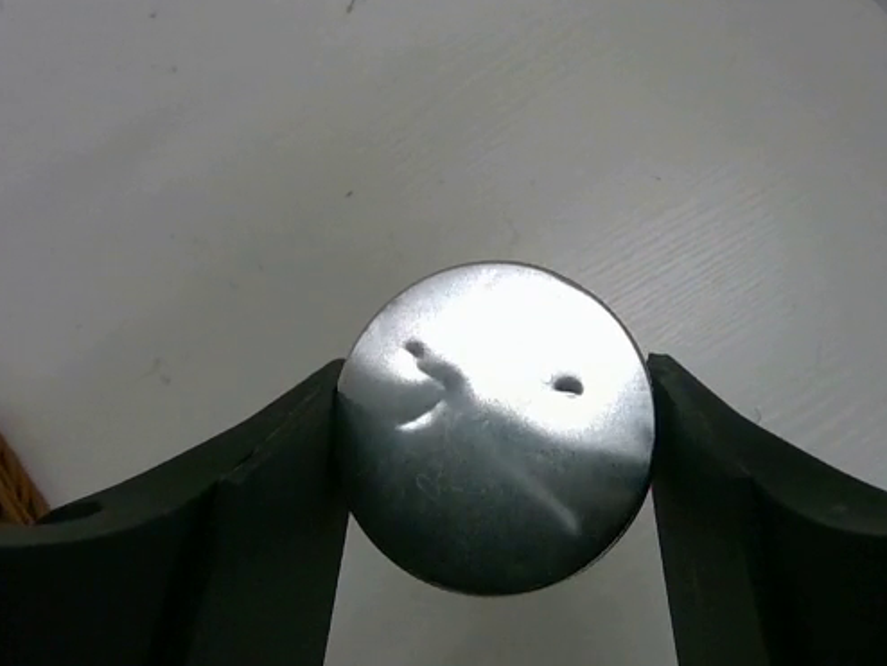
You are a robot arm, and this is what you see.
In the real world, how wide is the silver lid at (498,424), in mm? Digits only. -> 53
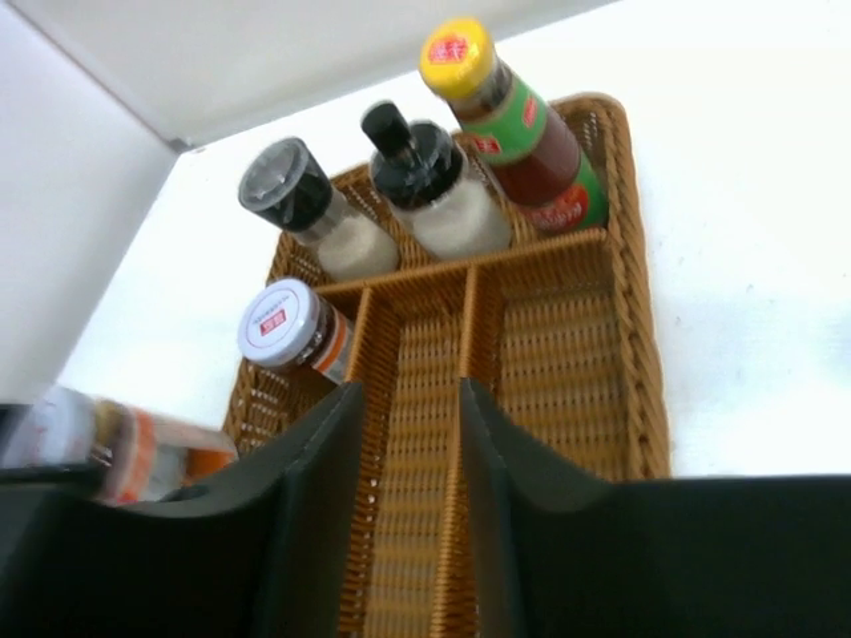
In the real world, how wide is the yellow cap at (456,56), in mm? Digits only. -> 33
